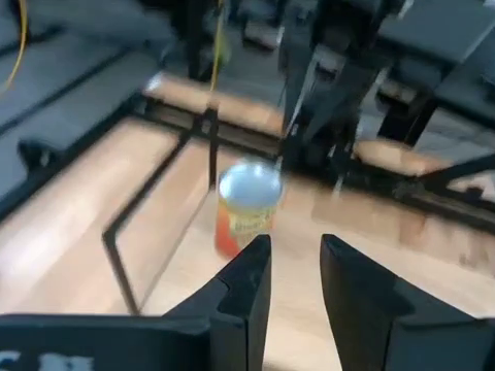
- the small can located at (x=250, y=181) side relative to gripper (left/right): left
- the small can located at (x=250, y=181) axial distance ahead of gripper (centimeters): 24.1
